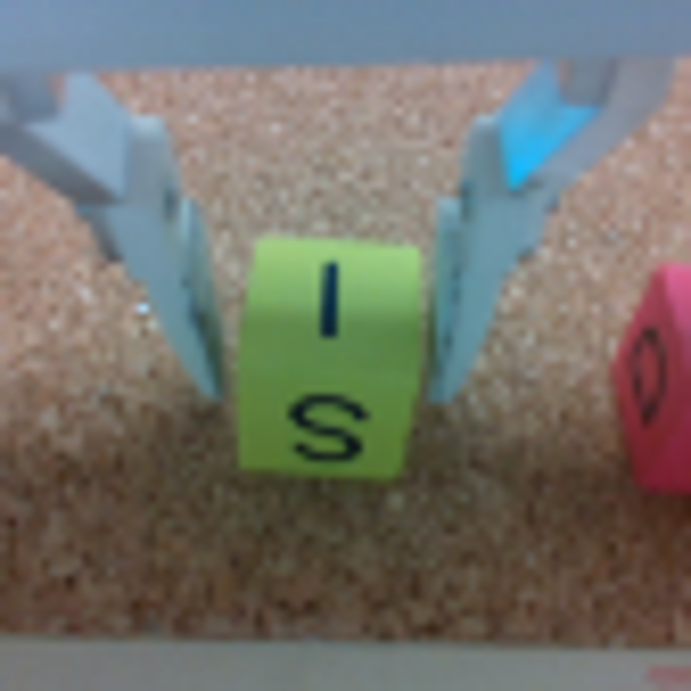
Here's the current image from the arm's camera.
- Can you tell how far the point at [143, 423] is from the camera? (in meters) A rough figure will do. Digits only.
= 0.19
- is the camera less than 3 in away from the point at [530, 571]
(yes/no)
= No
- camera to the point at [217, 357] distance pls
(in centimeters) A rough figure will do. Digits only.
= 18
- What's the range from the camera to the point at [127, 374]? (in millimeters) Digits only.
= 194
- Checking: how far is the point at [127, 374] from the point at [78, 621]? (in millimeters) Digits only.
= 56
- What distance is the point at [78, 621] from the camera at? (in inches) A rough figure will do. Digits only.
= 6
